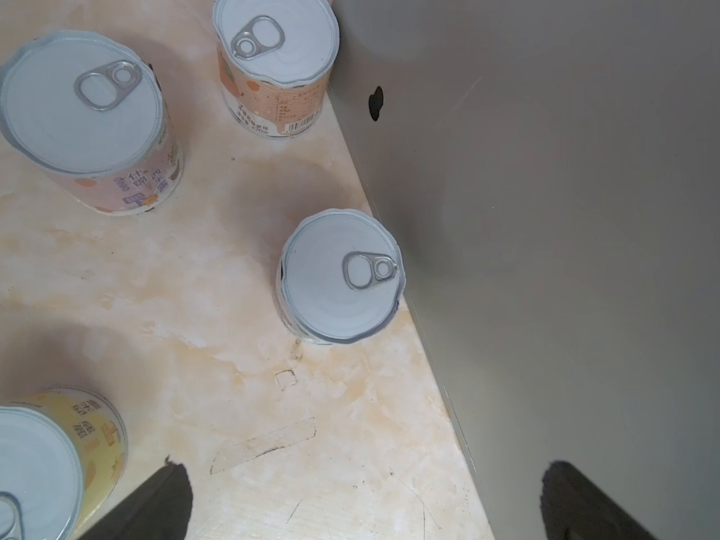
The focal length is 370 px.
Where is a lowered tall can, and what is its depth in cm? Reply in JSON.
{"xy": [79, 108], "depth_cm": 19.0}
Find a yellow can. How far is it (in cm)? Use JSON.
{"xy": [79, 410], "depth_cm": 19.0}
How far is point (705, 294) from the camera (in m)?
0.102
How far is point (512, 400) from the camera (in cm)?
20.0
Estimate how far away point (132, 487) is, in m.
0.222
